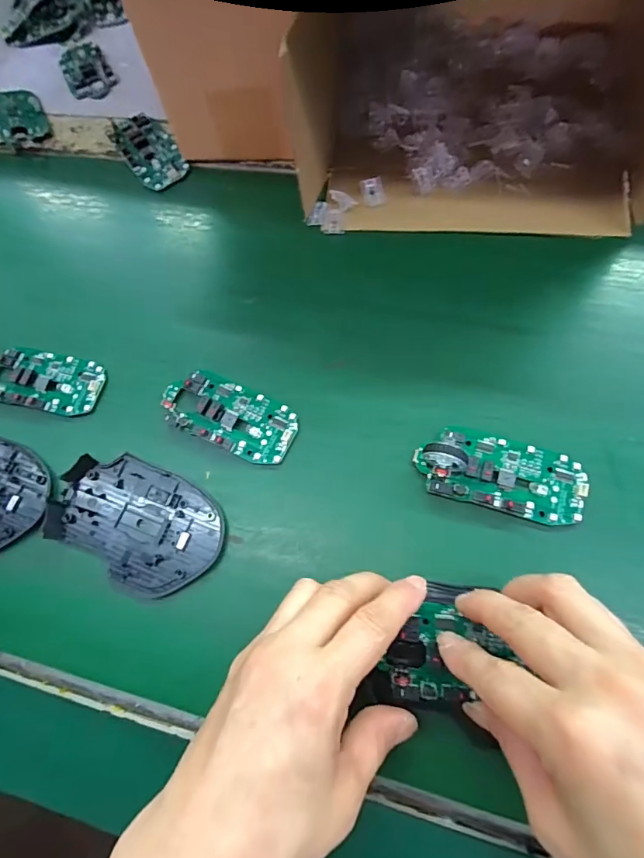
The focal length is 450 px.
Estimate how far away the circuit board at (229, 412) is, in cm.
30.9
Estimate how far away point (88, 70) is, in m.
0.45
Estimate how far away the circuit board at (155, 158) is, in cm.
40.4
